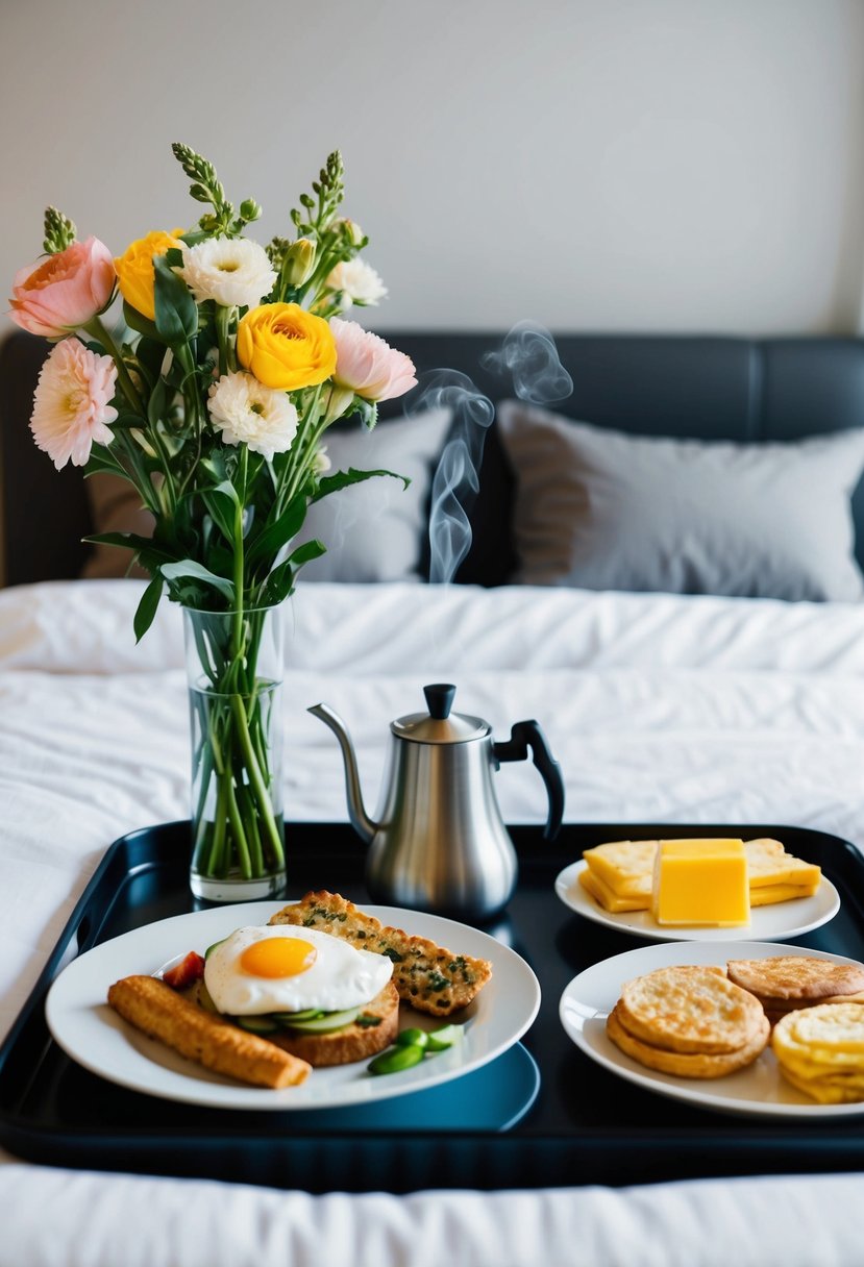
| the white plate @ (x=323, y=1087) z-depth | 1.010 meters |
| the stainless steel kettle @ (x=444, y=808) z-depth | 1.199 meters |
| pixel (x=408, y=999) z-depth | 1.095 meters |
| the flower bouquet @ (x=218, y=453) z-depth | 1.180 meters |
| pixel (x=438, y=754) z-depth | 1.201 meters |
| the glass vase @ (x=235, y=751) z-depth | 1.244 meters |
